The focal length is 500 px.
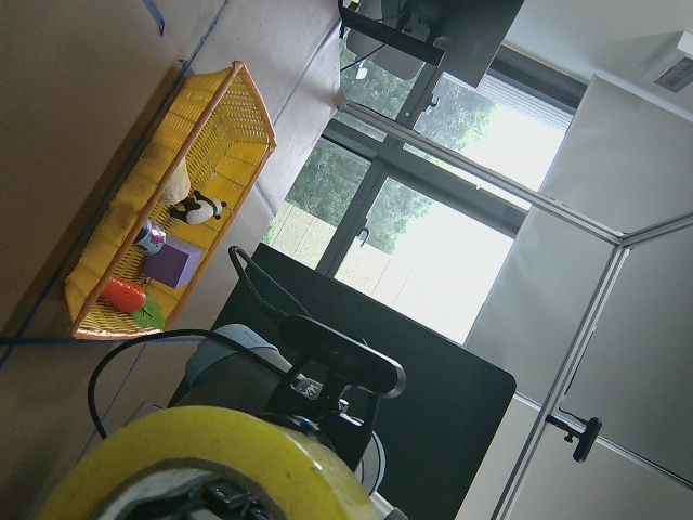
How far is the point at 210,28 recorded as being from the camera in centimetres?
66.1

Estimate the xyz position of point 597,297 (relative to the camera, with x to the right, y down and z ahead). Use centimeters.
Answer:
(67.7, 9.3, 136.2)

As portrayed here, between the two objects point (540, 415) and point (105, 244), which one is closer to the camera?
point (105, 244)

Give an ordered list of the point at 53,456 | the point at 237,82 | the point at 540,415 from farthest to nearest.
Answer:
the point at 540,415 → the point at 53,456 → the point at 237,82

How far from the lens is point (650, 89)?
100.01 inches

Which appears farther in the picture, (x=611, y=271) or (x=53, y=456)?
(x=611, y=271)

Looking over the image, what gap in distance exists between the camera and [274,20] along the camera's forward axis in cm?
82.4

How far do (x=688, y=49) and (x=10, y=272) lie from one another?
256.9cm

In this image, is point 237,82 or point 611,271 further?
point 611,271

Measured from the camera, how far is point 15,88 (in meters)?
0.422

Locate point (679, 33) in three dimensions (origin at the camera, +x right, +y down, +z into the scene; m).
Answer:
(1.402, -0.970, 2.107)

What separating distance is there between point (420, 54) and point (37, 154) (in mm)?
995

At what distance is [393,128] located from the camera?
56.66 inches

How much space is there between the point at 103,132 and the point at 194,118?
0.113 m

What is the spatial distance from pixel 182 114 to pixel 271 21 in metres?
0.278

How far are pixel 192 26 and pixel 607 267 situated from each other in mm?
1221

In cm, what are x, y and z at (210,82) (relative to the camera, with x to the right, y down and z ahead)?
(-17.4, -23.0, 64.4)

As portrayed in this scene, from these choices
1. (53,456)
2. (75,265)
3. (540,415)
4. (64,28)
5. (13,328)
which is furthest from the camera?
(540,415)

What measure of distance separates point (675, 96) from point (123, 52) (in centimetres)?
276.7

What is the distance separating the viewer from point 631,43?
231.7 cm

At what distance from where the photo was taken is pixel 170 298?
0.846m

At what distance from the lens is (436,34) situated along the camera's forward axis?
126.1 centimetres

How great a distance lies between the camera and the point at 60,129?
495 millimetres
